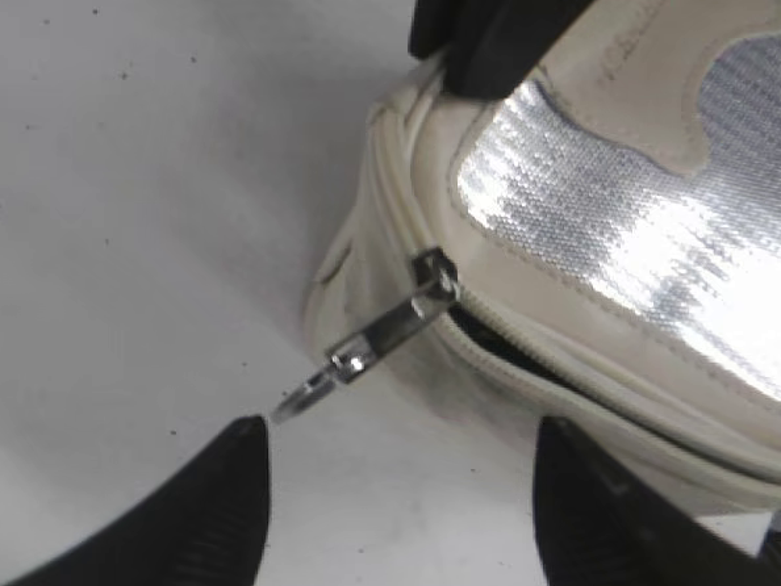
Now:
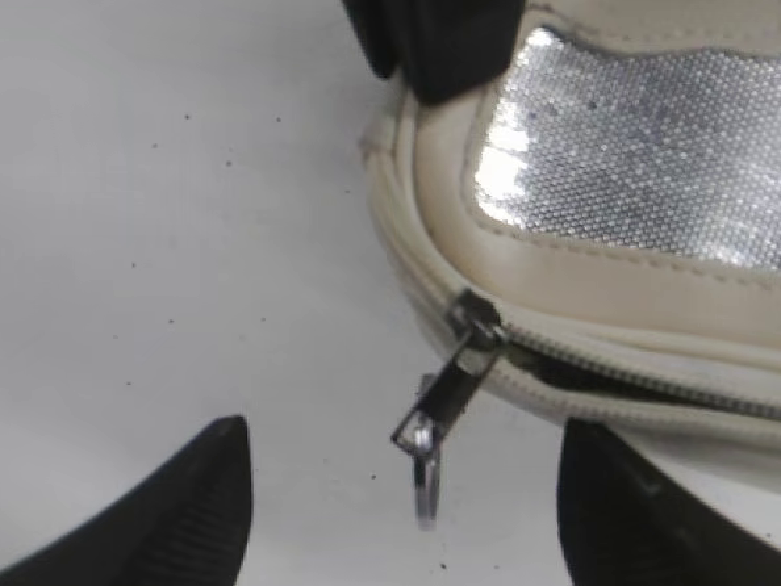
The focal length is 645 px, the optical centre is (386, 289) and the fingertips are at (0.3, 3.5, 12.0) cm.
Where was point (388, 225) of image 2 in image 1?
[387, 172]
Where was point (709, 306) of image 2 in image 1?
[594, 324]
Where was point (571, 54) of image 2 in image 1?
[547, 111]
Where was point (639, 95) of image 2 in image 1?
[584, 161]
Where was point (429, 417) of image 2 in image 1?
[367, 343]
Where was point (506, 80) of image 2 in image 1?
[500, 106]
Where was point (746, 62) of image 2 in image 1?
[657, 170]
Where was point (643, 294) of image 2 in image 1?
[553, 301]
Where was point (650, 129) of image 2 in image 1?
[584, 188]
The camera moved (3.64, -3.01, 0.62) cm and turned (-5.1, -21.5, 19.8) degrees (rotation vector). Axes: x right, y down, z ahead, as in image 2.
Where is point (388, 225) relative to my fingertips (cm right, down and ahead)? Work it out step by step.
In image 1: (387, 172)
Lens distortion: small
With the camera's turn undone = (387, 172) rotated by (5.1, 21.5, -19.8) degrees = (583, 66)
Parallax in x = 583 - 388 = 195 px
Pixels from centre = 583 - 386 = 197 px
Depth = (focal length × move right - pixels from centre × move ahead) / parallax = (645 × 3.64 - 197 × 0.62) / 195 = (2347.8 - 122.14) / 195 = 2225.66 / 195 = 11.4 cm
Right of the camera = (x - centre x) × depth / focal length = (388 - 386) × 11.4 / 645 = 0.0 cm
Down from the camera = (y - centre y) × depth / focal length = (225 - 289) × 11.4 / 645 = -1.1 cm
From the fingertips = (right, down, depth) - fingertips = (0.0, -1.1, 11.4) - (0.3, 3.5, 12.0) = (-0.3, -4.6, -0.6) cm
If I closed now, would that point be between the fingertips? no
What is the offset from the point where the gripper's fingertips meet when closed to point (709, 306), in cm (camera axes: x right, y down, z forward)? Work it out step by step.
In image 1: (594, 324)
Lens distortion: small
With the camera's turn undone = (594, 324) rotated by (5.1, 21.5, -19.8) degrees = (900, 130)
Parallax in x = 900 - 709 = 191 px
Pixels from centre = 900 - 386 = 514 px
Depth = (focal length × move right - pixels from centre × move ahead) / parallax = (645 × 3.64 - 514 × 0.62) / 191 = (2347.8 - 318.68) / 191 = 2029.12 / 191 = 10.6 cm
Right of the camera = (x - centre x) × depth / focal length = (709 - 386) × 10.6 / 645 = 5.3 cm
Down from the camera = (y - centre y) × depth / focal length = (306 - 289) × 10.6 / 645 = 0.3 cm
From the fingertips = (right, down, depth) - fingertips = (5.3, 0.3, 10.6) - (0.3, 3.5, 12.0) = (5.0, -3.2, -1.4) cm
If I closed now, would that point be between the fingertips? no
